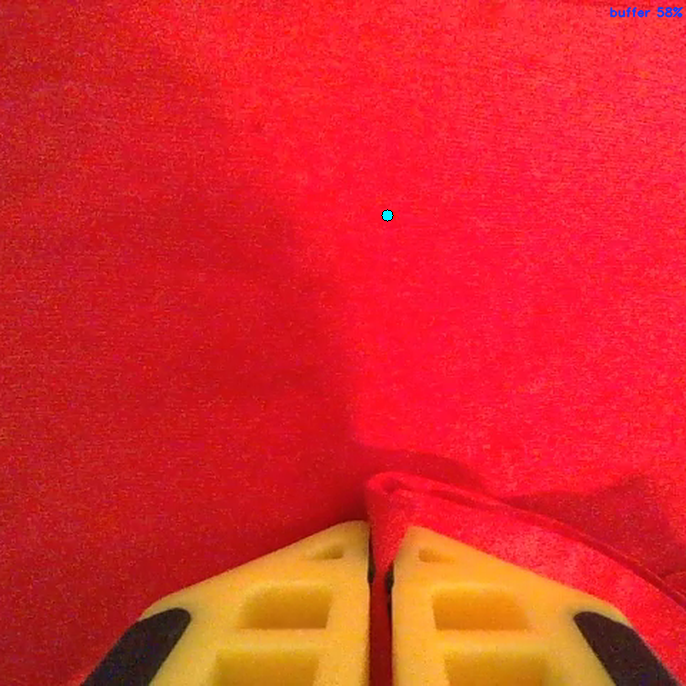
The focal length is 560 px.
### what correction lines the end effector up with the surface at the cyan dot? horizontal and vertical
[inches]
right 0 in, up 2 in

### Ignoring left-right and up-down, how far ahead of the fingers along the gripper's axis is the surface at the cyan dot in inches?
1 in

